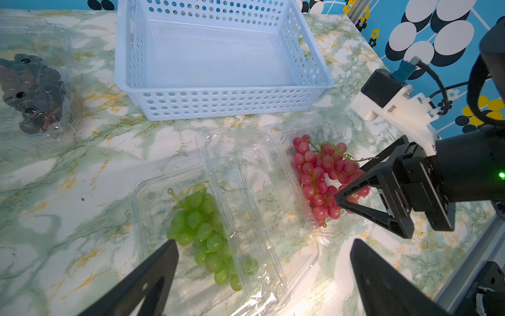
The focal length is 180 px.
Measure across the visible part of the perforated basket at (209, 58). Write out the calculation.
True size ~ 34.4 cm
Edge pixels: (115, 60), (324, 60)
Apparent size = 324 - 115 = 209 px
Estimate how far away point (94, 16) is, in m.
0.340
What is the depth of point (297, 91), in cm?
31.8
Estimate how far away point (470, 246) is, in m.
0.377
